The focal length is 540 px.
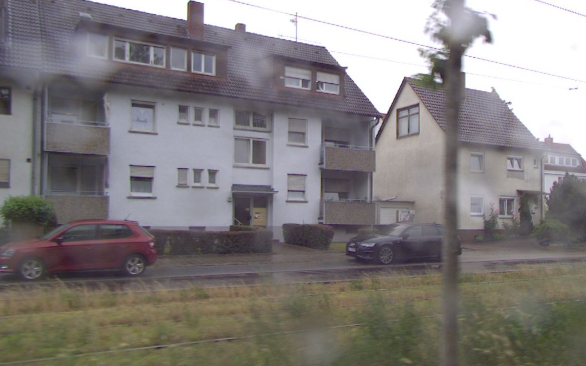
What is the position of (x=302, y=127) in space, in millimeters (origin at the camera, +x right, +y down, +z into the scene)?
(522, -2734, 27947)

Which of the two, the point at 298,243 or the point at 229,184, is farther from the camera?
the point at 229,184

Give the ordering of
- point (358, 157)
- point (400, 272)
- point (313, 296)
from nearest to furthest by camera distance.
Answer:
point (313, 296) → point (400, 272) → point (358, 157)

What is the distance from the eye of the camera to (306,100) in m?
27.4

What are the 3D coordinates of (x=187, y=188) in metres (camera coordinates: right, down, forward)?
(-4.83, 0.23, 24.89)

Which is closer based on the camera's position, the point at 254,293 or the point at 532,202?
the point at 254,293

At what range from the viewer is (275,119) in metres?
27.2

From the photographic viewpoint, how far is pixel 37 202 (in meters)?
17.5

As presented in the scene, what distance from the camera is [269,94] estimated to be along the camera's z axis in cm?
2647

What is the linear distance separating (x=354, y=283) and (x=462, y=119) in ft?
85.8

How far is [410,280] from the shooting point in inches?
481

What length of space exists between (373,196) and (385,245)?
1610cm

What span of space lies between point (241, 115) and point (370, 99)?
25.7ft

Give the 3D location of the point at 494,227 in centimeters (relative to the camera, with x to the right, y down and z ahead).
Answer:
(1289, 277, 3357)

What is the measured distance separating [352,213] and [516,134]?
49.6 ft

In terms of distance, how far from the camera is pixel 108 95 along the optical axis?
23.5 meters

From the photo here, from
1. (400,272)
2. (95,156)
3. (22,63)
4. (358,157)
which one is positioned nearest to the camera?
(400,272)

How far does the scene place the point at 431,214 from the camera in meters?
34.0

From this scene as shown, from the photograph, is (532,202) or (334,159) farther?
(532,202)

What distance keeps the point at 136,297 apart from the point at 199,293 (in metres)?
1.13

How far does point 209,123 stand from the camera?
2555cm

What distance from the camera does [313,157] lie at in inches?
1105

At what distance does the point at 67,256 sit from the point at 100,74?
430 inches
